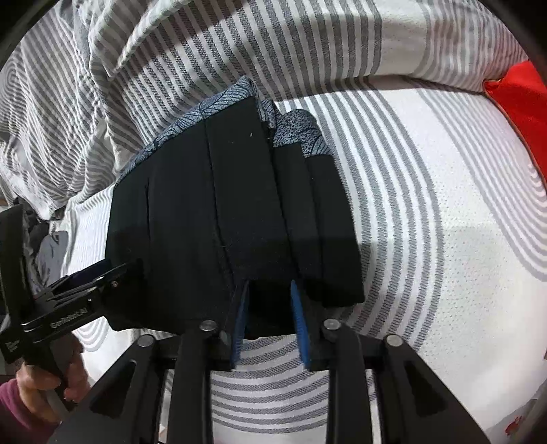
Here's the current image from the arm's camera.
Camera-to-point at x=342, y=191 range, in centimetres?
13.1 cm
Camera-to-point at x=409, y=338 range, in centimetres?
11.2 cm
Camera-to-point at x=167, y=247 range, in centimetres?
14.0 cm
Camera-to-point at x=262, y=364 range, in centimetres?
14.7 cm
